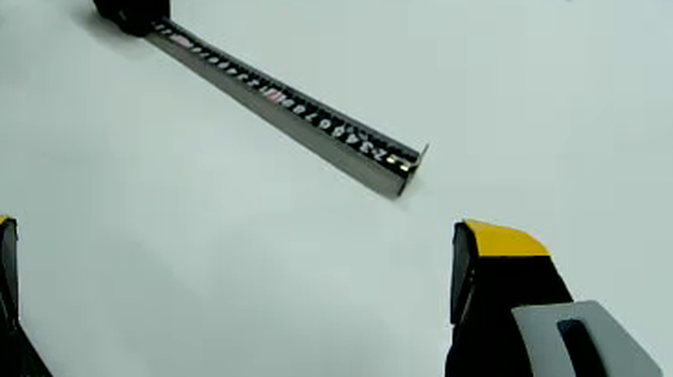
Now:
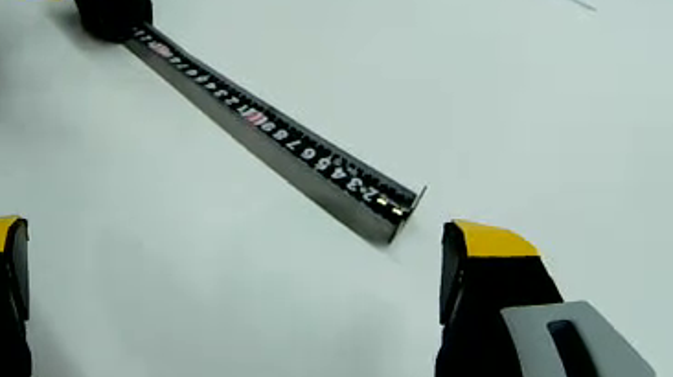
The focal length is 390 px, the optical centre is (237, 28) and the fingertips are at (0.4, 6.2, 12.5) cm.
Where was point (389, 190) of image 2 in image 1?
[396, 151]
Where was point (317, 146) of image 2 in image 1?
[331, 117]
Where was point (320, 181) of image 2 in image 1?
[336, 145]
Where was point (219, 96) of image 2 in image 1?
[241, 79]
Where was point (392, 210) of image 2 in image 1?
[400, 167]
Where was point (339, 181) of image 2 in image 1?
[353, 145]
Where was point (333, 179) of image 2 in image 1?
[348, 143]
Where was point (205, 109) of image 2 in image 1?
[227, 90]
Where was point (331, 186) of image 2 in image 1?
[346, 150]
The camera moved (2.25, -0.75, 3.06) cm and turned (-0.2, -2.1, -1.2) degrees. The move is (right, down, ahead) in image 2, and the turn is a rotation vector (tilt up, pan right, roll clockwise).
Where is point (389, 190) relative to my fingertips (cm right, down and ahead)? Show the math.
In image 1: (396, 151)
Lens distortion: too large to triangulate
Depth ≈ 16.7 cm
Right of the camera ≈ 7.3 cm
Down from the camera ≈ 7.8 cm
Offset = (right, down, depth) − fingertips = (7.3, 7.8, 16.7) − (0.4, 6.2, 12.5) = (6.9, 1.6, 4.2) cm
Between the fingers? no
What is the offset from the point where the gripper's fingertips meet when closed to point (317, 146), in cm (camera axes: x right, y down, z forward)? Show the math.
In image 1: (331, 117)
Lens distortion: small
Corrected for the turn = (331, 117) rotated by (0.2, 2.1, 1.2) degrees = (344, 119)
Parallax in x = 344 − 317 = 27 px
Pixels from centre = 344 − 237 = 107 px
Depth = (focal length × move right − pixels from centre × move ahead) ÷ parallax = (390 × 2.25 − 107 × 3.06) ÷ 27 = (877.5 − 327.42) ÷ 27 = 550.08 ÷ 27 = 20.4 cm
Right of the camera ≈ 4.4 cm
Down from the camera ≈ 6.4 cm
Offset = (right, down, depth) − fingertips = (4.4, 6.4, 20.4) − (0.4, 6.2, 12.5) = (4.0, 0.2, 7.9) cm
Between the fingers? no
